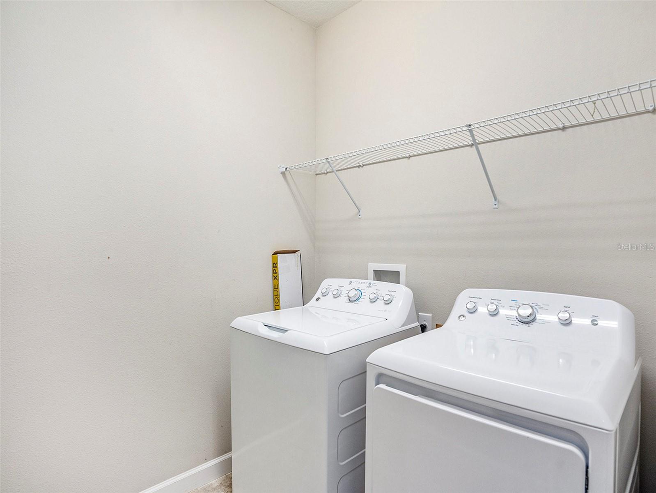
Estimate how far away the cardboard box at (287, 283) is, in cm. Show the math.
Edge pixels: (285, 249), (288, 308)
Real size ≈ 34.4 cm
Size in pixels = sqrt((288 - 285)^2 + (308 - 249)^2) = 59 px
Focal length ≈ 360 px
Distance = focal length * real size / size in pixels = 360 * 34.4 / 59 = 209.9 cm
